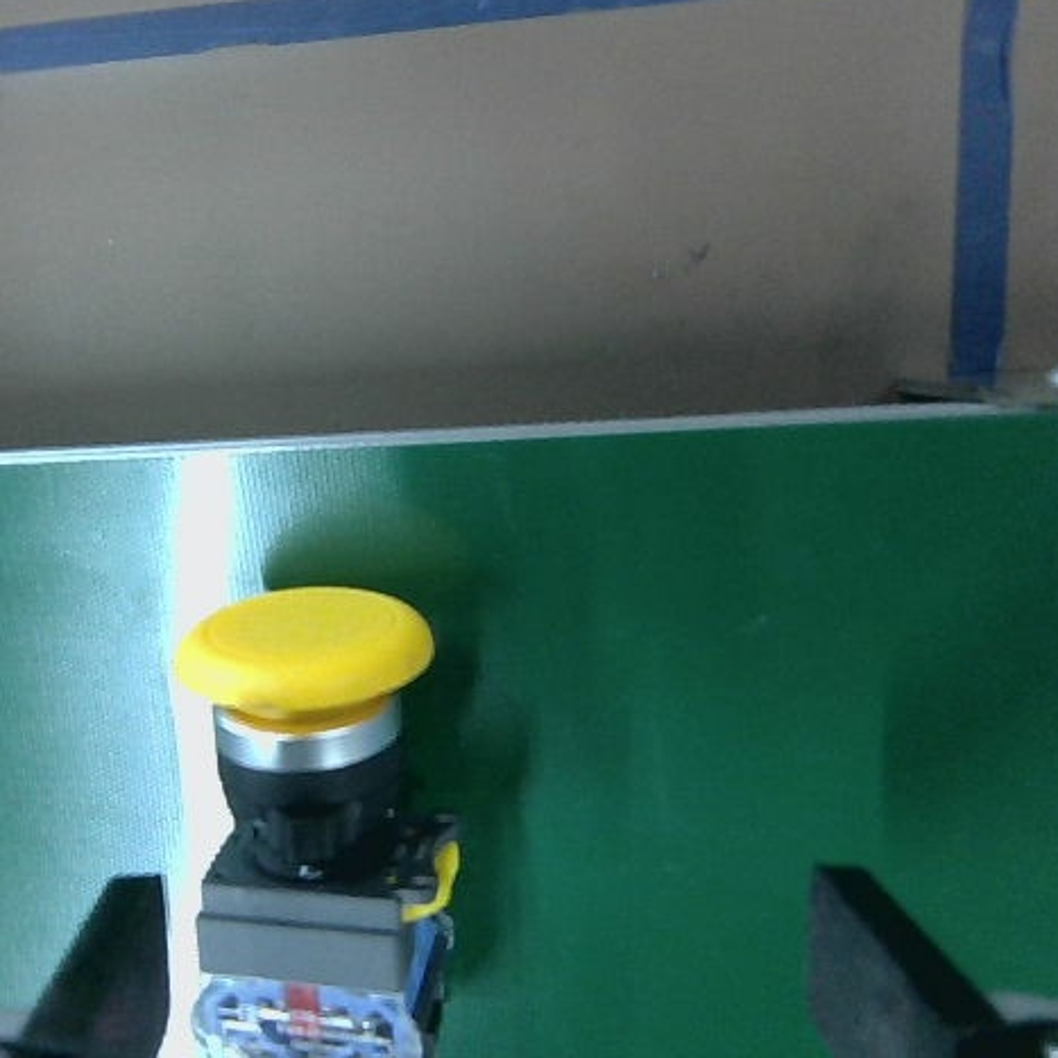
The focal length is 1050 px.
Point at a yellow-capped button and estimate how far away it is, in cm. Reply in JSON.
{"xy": [304, 660], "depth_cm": 15.6}
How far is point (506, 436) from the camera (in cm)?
17.1
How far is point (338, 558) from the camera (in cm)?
18.1
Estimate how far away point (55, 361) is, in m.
0.26
